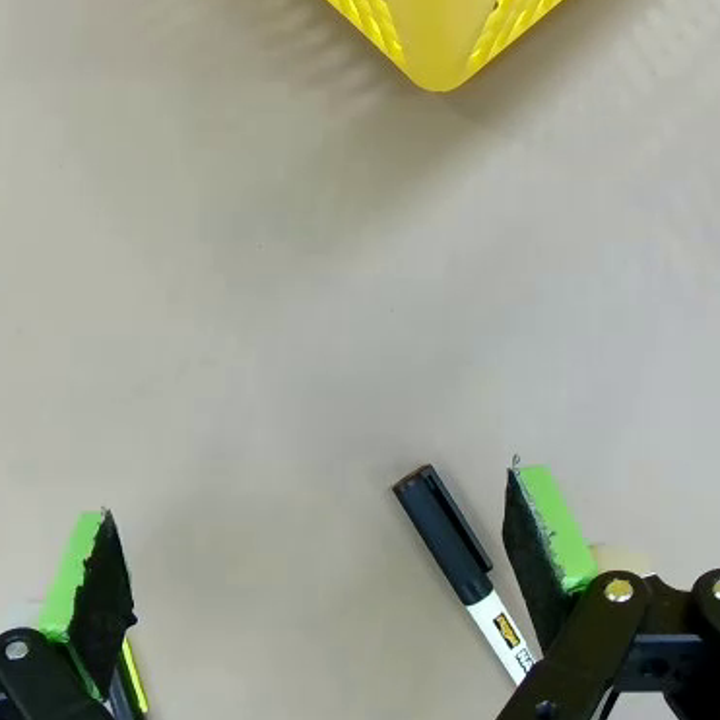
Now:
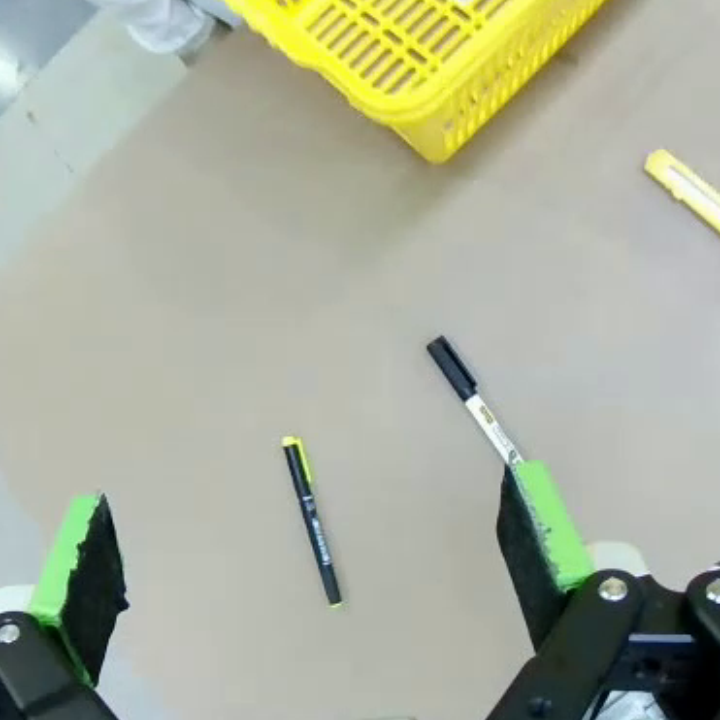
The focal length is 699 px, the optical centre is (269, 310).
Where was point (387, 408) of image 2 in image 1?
[297, 595]
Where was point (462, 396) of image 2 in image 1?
[457, 591]
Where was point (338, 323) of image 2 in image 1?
[205, 413]
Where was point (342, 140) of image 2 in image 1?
[239, 38]
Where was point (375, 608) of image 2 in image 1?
out of view
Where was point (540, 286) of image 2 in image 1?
[628, 365]
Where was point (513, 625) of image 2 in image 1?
out of view
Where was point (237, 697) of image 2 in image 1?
out of view
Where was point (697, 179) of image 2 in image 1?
out of view
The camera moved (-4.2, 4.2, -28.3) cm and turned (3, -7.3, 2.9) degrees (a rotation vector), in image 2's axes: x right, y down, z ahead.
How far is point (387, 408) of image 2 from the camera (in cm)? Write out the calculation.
In image 1: (297, 595)
Lens distortion: too large to triangulate
Depth by eye ≈ 51.7 cm
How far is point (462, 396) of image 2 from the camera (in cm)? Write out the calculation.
In image 1: (457, 591)
Lens distortion: too large to triangulate
Depth by eye ≈ 49.2 cm
